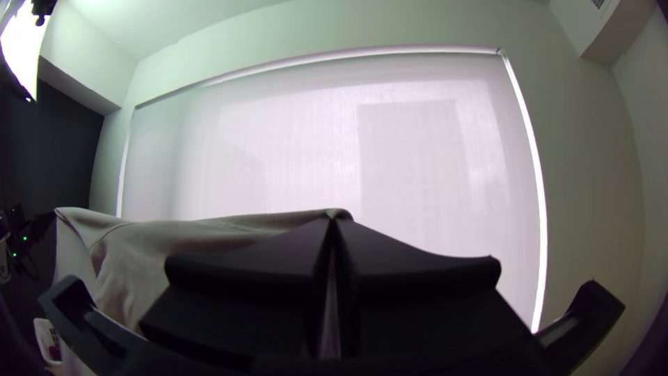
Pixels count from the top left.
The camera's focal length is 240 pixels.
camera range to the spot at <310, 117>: 790 mm
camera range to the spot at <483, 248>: 587 mm
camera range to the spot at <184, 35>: 1105 mm
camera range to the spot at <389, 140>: 727 mm
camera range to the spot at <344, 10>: 900 mm
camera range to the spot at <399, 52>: 804 mm
